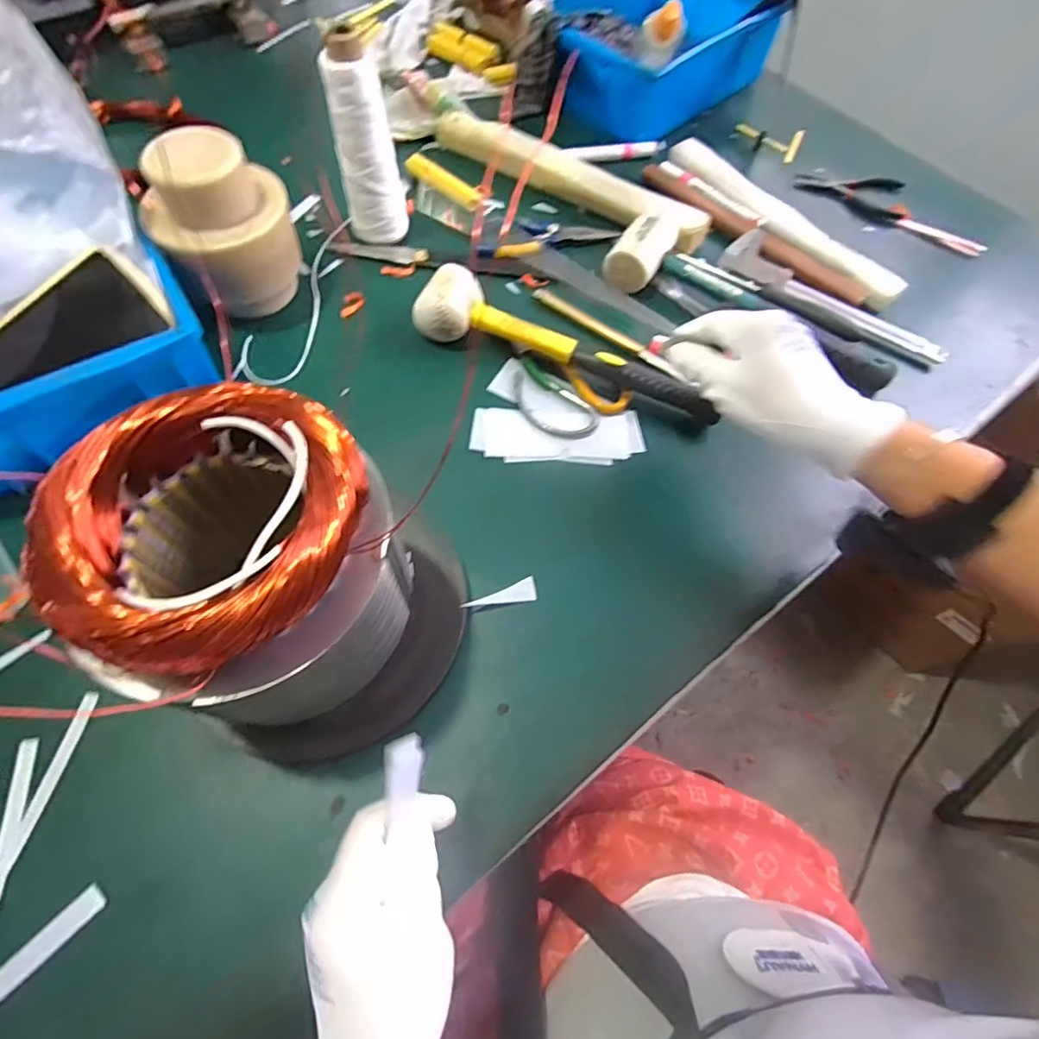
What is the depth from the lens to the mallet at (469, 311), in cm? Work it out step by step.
Opposite edges: (429, 278), (709, 425)
True span across the line of sight ~ 27.6 cm
Span in the image = sqrt((709 - 429)**2 + (425 - 278)**2) = 316 px
Focal length ~ 530 px
Depth = focal length * true span / span in the image = 530 * 27.6 / 316 = 46.3 cm
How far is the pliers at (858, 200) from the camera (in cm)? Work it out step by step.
Opposite edges: (793, 185), (903, 189)
True span across the line of sight ~ 12.9 cm
Span in the image = sqrt((903 - 793)**2 + (189 - 185)**2) = 110 px
Depth = focal length * true span / span in the image = 530 * 12.9 / 110 = 62.2 cm
